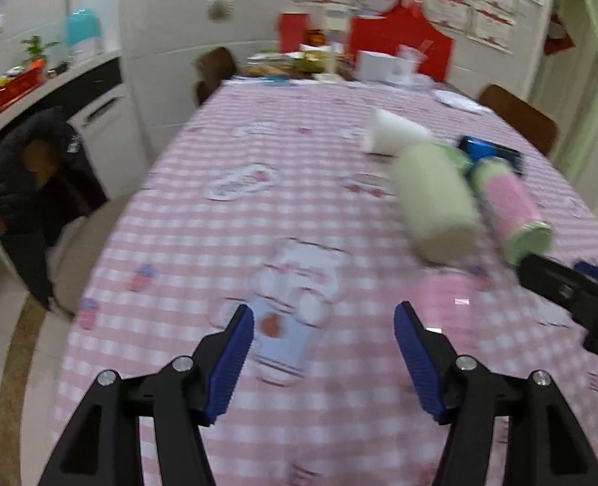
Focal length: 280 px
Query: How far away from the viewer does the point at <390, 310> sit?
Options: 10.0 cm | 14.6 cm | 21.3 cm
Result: 21.3 cm
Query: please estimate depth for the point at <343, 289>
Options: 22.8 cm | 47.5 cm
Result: 22.8 cm
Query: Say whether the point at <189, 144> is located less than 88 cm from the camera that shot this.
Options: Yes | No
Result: Yes
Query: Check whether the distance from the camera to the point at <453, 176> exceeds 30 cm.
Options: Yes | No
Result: No
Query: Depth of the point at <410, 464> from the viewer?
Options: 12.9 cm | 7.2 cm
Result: 12.9 cm
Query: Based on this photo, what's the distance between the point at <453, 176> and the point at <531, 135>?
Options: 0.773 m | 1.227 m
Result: 0.773 m
